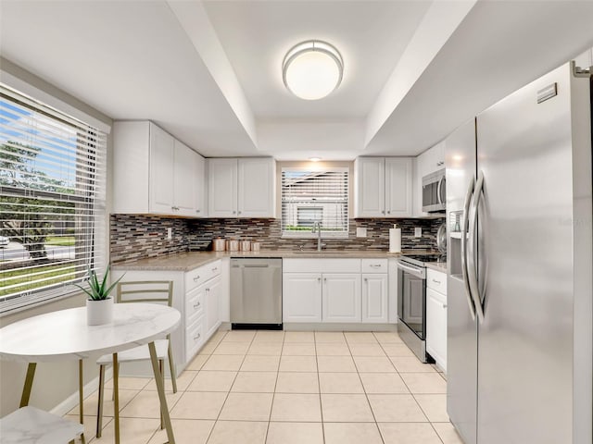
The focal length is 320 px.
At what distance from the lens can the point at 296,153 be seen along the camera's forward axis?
12.9ft

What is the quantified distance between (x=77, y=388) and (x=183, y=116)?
2144 millimetres

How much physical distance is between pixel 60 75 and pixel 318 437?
2.61 meters

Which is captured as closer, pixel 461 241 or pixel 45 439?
pixel 45 439

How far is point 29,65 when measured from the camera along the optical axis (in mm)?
1798

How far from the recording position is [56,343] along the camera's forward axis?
52.4 inches

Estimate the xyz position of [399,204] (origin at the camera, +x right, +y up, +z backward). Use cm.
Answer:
(129, 21, -404)

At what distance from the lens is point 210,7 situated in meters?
1.79

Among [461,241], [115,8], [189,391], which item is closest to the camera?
[115,8]

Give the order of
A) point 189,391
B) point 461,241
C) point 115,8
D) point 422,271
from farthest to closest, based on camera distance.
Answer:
1. point 422,271
2. point 189,391
3. point 461,241
4. point 115,8

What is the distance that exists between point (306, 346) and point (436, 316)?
51.8 inches

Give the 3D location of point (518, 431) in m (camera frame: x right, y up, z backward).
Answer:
(0.86, -0.81, -1.25)

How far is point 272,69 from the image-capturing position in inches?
98.7

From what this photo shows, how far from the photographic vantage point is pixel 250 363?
2.87 m

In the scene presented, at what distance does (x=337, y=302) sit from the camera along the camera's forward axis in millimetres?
3756

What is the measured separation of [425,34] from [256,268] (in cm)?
281

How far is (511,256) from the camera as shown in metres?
1.28

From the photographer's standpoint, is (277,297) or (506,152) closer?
(506,152)

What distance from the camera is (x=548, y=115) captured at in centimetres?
110

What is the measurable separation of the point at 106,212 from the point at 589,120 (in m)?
2.94

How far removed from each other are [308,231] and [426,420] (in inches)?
109

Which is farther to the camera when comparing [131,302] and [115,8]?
[131,302]

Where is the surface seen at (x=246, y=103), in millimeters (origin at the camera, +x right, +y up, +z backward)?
(-478, 1126, -3066)
